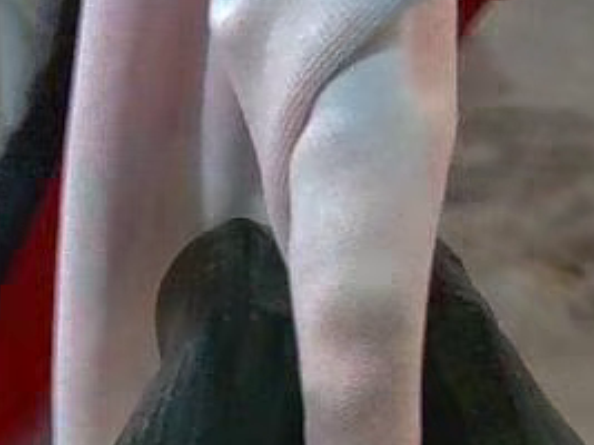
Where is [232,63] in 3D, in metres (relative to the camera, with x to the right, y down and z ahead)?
(-0.005, -0.013, 0.073)

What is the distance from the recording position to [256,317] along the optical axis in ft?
0.21

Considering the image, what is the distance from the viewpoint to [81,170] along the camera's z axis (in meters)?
0.10

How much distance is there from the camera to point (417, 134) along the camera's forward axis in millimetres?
63

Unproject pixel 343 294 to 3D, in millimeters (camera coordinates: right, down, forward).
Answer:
(3, 5, 61)

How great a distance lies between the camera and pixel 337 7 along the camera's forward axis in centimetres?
6.6

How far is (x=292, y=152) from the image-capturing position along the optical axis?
0.07 m

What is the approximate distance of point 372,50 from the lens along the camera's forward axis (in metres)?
0.07

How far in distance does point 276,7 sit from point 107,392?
4.8 centimetres

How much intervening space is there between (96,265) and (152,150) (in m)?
0.01

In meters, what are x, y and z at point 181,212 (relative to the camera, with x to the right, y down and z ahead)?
(-0.013, -0.001, 0.097)

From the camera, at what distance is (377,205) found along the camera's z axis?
2.42 inches

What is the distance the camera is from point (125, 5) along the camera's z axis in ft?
0.30

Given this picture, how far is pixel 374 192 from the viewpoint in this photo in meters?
0.06

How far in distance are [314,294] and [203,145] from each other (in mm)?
38
